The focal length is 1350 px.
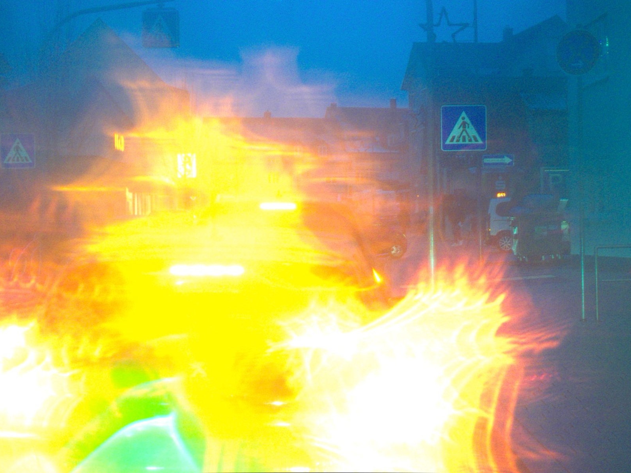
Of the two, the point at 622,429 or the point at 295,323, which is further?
the point at 622,429

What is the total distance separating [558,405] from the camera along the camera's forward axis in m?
10.2

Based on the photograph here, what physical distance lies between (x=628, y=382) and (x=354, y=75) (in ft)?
38.4

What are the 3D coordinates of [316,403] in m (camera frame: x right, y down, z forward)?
(0.00, 0.53, 4.29)

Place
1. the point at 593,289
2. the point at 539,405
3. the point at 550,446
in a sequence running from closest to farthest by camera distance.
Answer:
the point at 550,446
the point at 539,405
the point at 593,289

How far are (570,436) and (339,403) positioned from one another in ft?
16.0

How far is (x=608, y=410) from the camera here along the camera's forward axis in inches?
384

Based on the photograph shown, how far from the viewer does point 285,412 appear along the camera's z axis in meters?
4.23

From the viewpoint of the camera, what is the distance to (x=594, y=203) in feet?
92.8

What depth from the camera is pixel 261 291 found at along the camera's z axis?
475cm

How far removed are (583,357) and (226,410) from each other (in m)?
9.41

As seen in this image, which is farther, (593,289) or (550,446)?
(593,289)

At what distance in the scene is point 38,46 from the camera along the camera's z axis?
2852cm

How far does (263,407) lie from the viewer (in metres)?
4.23

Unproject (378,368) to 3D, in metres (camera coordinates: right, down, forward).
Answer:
(0.21, 0.43, 4.44)

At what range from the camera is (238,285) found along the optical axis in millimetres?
4693

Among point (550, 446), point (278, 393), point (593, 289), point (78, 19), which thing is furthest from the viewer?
point (78, 19)

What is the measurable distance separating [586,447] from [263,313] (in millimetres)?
4499

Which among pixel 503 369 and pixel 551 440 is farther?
pixel 503 369

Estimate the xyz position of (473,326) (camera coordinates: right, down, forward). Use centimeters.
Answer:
(205, 116, 1756)

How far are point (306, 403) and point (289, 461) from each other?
0.19 meters

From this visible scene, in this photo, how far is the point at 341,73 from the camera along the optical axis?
72.7 feet

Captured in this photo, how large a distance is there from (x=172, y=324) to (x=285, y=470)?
657 millimetres
